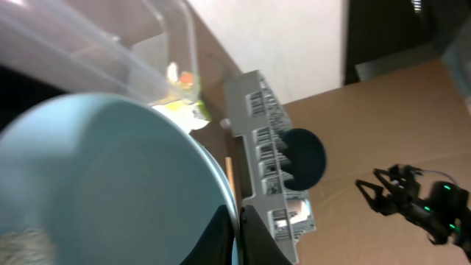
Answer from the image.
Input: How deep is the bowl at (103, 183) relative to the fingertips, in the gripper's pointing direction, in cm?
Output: Approx. 4 centimeters
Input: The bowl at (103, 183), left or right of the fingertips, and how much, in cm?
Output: 7 centimeters to the left
